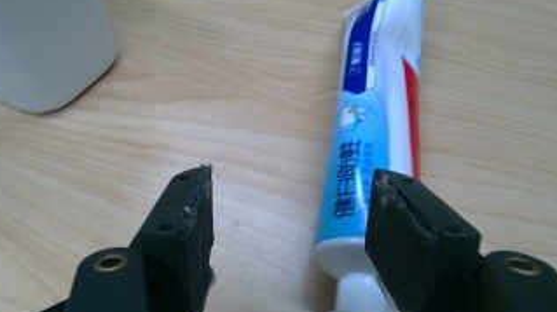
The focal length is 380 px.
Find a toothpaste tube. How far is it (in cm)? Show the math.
Pixel: (374, 131)
Opposite edges: (330, 149), (418, 161)
Apparent size = √((418 - 330)² + (161 - 149)²) = 89 px
Actual size ≈ 3.4 cm
Depth = focal length · actual size / apparent size = 380 · 3.4 / 89 = 14.5 cm
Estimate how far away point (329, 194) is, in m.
0.137
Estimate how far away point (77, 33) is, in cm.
19.4
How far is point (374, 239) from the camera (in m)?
0.096
